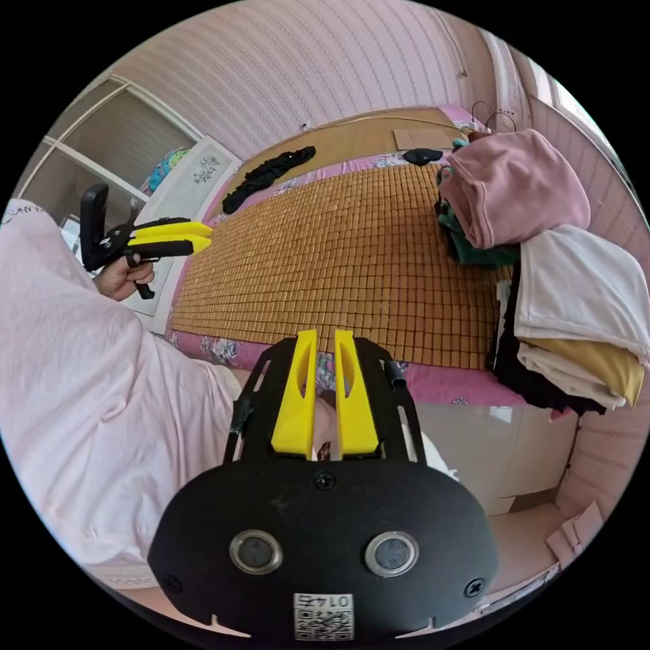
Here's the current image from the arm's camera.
Of the two, the spot at (441, 228) and the spot at (223, 189), the farther is the spot at (223, 189).
Measured from the camera, the farther of the spot at (462, 237) and the spot at (337, 277) is the spot at (337, 277).
Measured from the camera, the spot at (210, 250) is 105.7 cm away.
